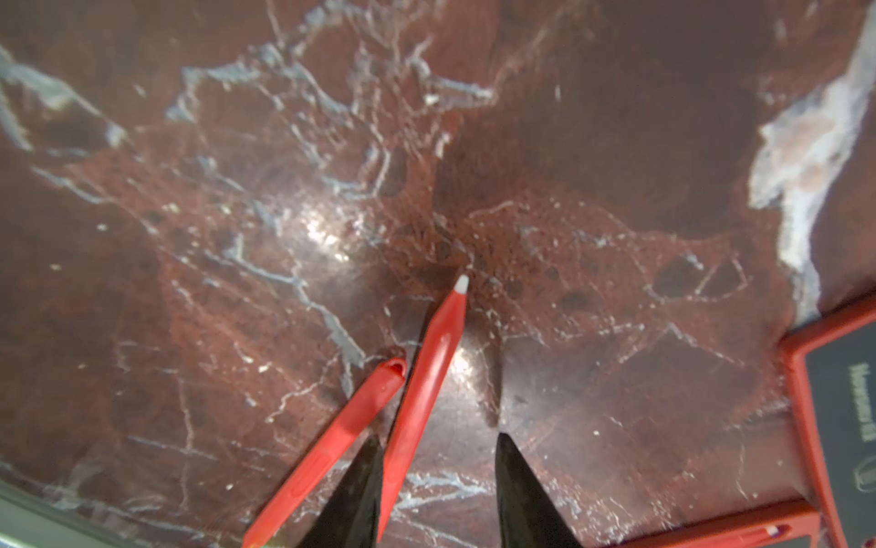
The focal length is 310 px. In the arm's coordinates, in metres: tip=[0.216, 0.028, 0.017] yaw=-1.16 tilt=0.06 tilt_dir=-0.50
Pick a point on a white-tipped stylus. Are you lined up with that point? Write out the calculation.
White-tipped stylus: pixel (426, 370)
Spot straight below the gripper: (436, 429)
Offset right in the image ≈ -0.003 m
Offset up in the image ≈ 0.026 m
Image right, in the arm's axes = (cos(yaw), sin(yaw)) = (cos(-1.16), sin(-1.16)) = (0.399, -0.917)
Image up, in the arm's axes = (-sin(yaw), cos(yaw)) = (0.917, 0.399)
Move = offset right × image right + offset up × image up = -0.003 × (0.399, -0.917) + 0.026 × (0.917, 0.399) = (0.023, 0.013) m
Target = tip + move = (0.216, 0.028) + (0.023, 0.013) = (0.239, 0.041) m
Length of the move = √(0.023² + 0.013²) = 0.026 m
Lined up (within 0.02 m)? 0.026 ≥ 0.02, so no
